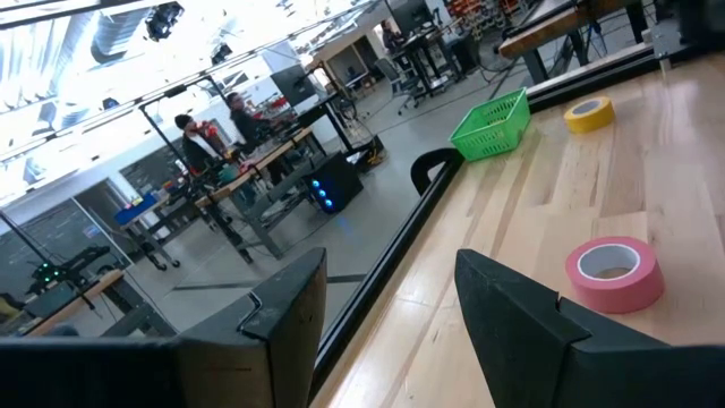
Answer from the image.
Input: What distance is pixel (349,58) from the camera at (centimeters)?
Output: 457 centimeters
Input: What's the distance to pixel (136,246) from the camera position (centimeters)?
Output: 362 centimeters
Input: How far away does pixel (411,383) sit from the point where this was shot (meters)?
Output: 0.31 meters
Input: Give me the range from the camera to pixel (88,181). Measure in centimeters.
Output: 369 centimeters
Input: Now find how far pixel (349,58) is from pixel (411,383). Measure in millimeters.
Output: 4713 millimeters
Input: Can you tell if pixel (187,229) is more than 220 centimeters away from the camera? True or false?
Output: True
